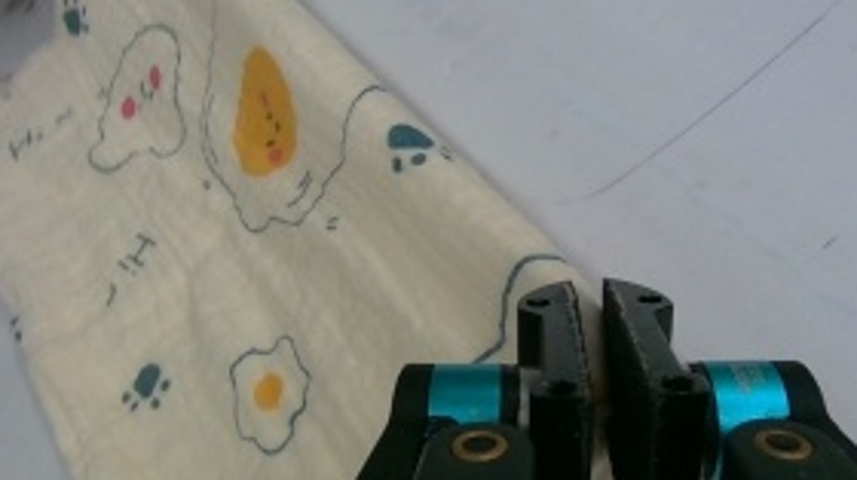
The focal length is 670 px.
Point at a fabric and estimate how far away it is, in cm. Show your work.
Position in the image: (252, 246)
Endpoints: (33, 386), (378, 84)
Apparent span = sqrt((378 - 33)^2 + (386 - 84)^2) = 459 px
Real span ≈ 14.2 cm
Depth = focal length * real span / apparent span = 670 * 14.2 / 459 = 20.7 cm
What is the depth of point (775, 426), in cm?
7.2
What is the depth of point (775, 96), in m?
0.197
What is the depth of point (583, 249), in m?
0.186
